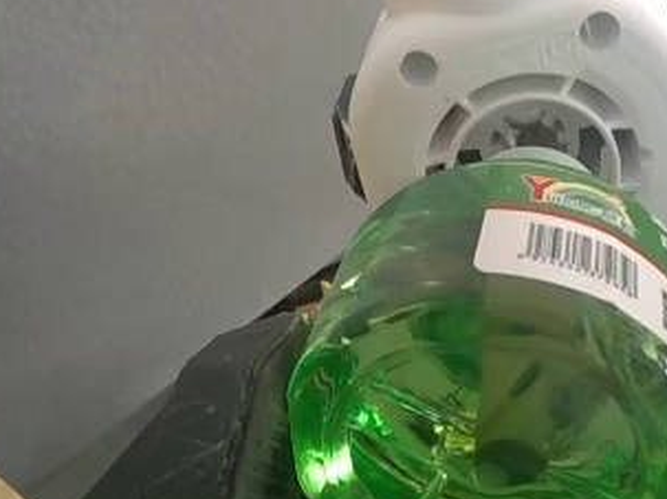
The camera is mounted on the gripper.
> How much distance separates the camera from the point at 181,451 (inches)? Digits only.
2.8
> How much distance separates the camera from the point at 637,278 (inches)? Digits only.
3.2
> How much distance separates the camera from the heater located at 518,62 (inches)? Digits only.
4.9
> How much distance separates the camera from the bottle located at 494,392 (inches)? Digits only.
3.2
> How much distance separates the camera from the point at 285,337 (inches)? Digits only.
3.6
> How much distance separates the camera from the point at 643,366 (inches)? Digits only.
3.0
